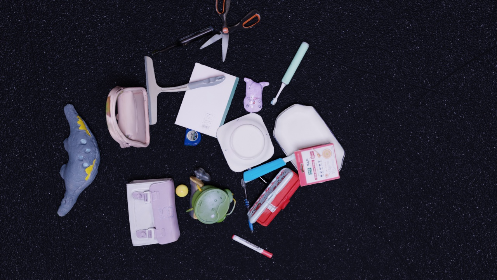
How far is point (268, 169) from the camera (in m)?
1.13
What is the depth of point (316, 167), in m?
1.09
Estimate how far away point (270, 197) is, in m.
1.06
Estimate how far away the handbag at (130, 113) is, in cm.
104.2
